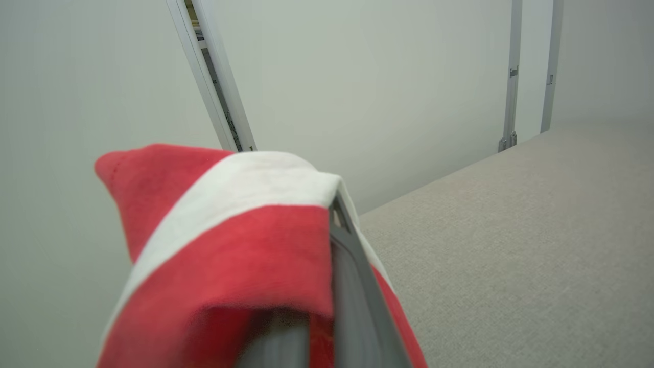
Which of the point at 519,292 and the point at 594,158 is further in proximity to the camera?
the point at 594,158

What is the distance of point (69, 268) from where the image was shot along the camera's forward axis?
50.8cm

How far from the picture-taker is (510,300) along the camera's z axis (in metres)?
0.275

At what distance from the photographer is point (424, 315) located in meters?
0.286

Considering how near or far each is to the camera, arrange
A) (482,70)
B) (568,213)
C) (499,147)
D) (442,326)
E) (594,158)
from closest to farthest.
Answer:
1. (442,326)
2. (568,213)
3. (594,158)
4. (482,70)
5. (499,147)

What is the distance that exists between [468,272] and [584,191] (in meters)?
0.293

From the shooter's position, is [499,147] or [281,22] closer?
[281,22]

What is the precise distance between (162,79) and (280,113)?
251mm

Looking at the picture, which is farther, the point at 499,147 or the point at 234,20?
the point at 499,147

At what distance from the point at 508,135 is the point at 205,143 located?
3.684 ft

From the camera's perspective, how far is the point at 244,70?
55.1 cm

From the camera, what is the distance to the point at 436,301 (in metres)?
0.298

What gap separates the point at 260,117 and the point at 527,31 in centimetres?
93.5

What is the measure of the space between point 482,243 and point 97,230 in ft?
2.388

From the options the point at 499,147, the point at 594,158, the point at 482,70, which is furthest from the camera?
the point at 499,147

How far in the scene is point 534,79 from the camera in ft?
2.769

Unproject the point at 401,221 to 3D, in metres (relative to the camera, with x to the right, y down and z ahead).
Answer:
(0.142, 0.073, 0.461)

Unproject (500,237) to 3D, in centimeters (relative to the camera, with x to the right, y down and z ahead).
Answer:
(25.8, 8.1, 36.0)

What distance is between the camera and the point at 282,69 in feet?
1.908

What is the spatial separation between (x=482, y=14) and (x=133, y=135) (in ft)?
3.341

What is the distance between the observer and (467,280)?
12.24 inches

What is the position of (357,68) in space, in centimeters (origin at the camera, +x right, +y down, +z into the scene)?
(8.7, -29.9, 65.6)

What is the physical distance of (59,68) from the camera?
0.413 meters
